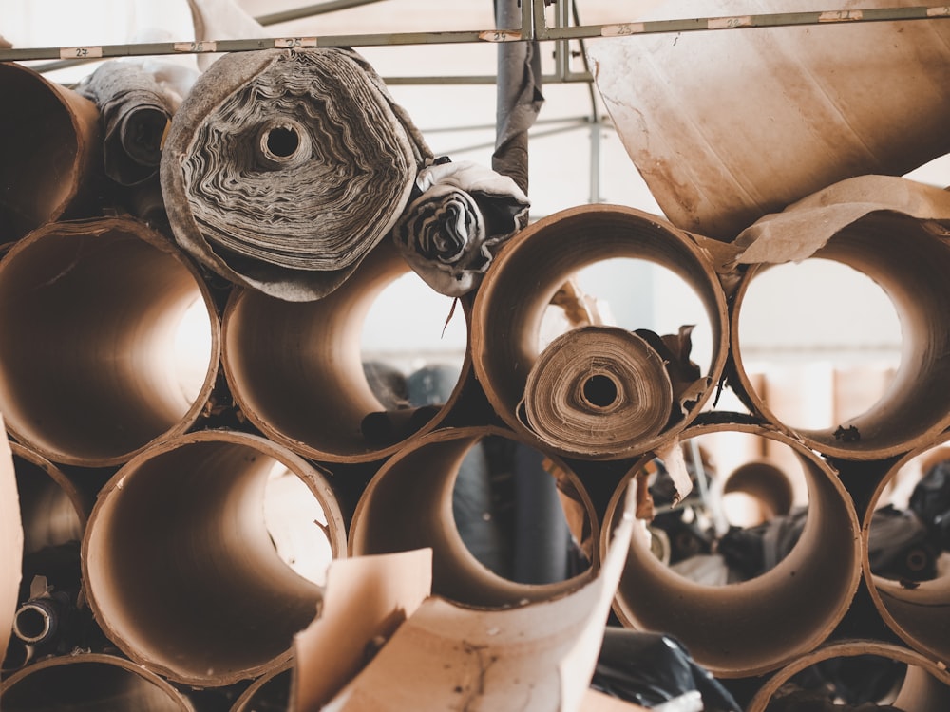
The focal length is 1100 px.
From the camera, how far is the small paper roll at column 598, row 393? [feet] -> approximately 4.3 feet
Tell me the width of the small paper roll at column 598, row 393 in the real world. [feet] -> approximately 0.6 feet
